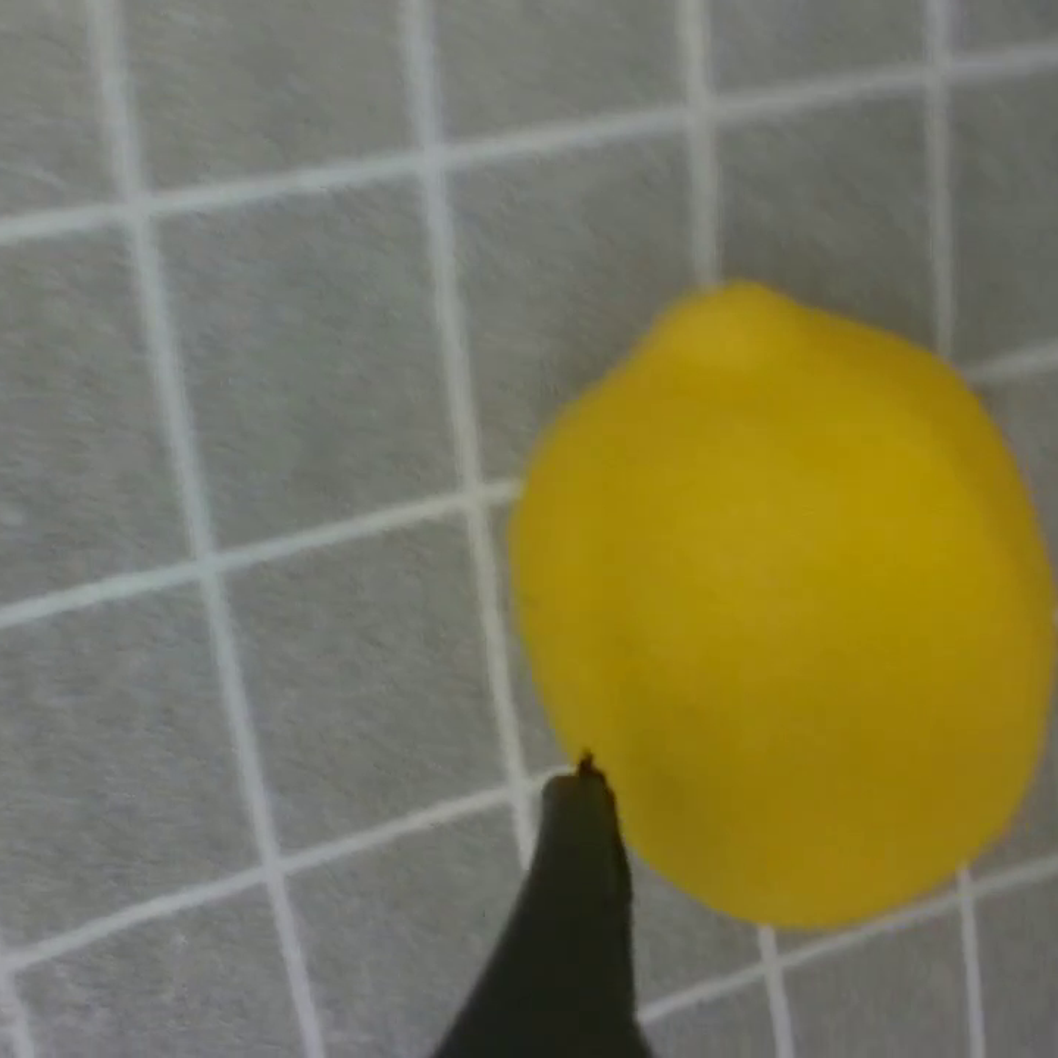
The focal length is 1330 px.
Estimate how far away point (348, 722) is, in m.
0.197
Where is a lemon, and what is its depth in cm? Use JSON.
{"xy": [782, 604], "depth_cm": 14.7}
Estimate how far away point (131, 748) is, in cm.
18.6
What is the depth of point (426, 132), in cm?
18.1
